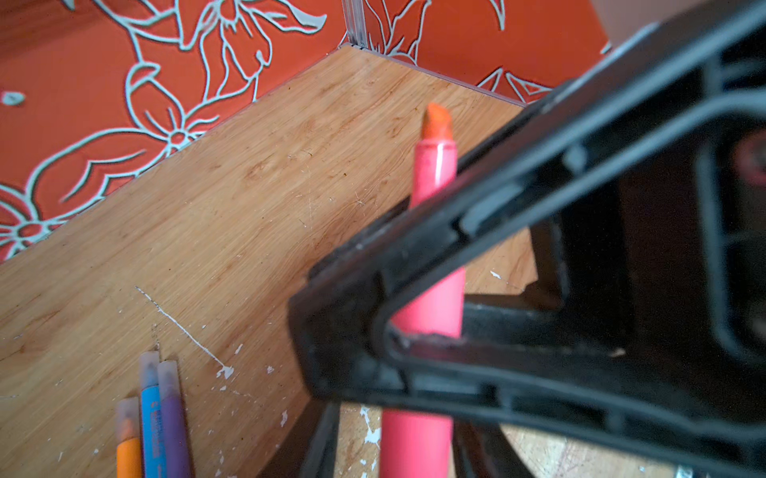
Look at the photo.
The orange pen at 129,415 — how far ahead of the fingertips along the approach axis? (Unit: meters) 0.091 m.
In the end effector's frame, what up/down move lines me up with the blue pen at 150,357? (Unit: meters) 0.145 m down.
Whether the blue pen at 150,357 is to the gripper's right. Nope.
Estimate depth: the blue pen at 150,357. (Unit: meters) 0.275 m.
